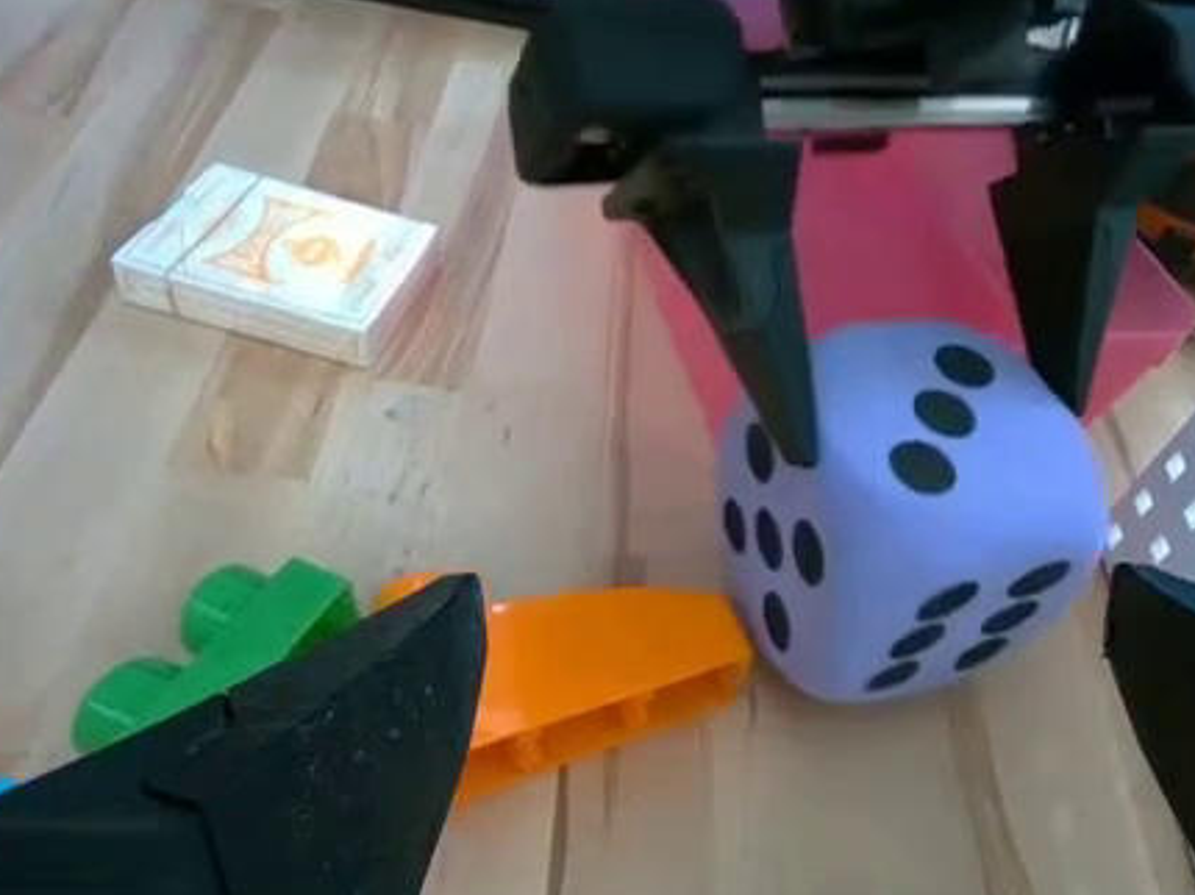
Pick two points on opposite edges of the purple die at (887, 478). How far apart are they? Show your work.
Physical size: about 9.7 cm
Edge pixels: (816, 345), (985, 659)
Size in the image = sqrt((985 - 816)^2 + (659 - 345)^2) = 357 px
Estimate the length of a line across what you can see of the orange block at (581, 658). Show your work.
Physical size: about 4.5 cm
Edge pixels: (559, 595), (613, 747)
Size in the image = sqrt((613 - 559)^2 + (747 - 595)^2) = 161 px
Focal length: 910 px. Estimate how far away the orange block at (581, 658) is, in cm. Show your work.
Depth = focal length * physical size / size in the image = 910 * 4.5 / 161 = 25.4 cm
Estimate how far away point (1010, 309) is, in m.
0.43
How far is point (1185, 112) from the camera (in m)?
0.22
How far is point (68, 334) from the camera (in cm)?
30.7
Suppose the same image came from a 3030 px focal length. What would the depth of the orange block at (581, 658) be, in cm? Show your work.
Depth = focal length * physical size / size in the image = 3030 * 4.5 / 161 = 84.7 cm
